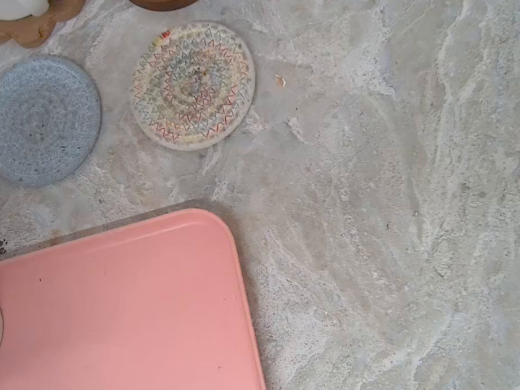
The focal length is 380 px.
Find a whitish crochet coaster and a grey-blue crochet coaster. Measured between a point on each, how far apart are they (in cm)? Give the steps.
Whitish crochet coaster: pixel (194, 79), depth ≈ 31.6 cm
Grey-blue crochet coaster: pixel (43, 112), depth ≈ 32.2 cm
Gap across the image ≈ 13.1 cm
Depth gap = 32.2 − 31.6 = 0.6 cm
Distance = √(gap across the image² + depth gap²) = √(13.1² + 0.6²) = 13.1 cm
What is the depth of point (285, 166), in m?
0.303
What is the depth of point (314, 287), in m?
0.285
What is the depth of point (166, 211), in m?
0.306
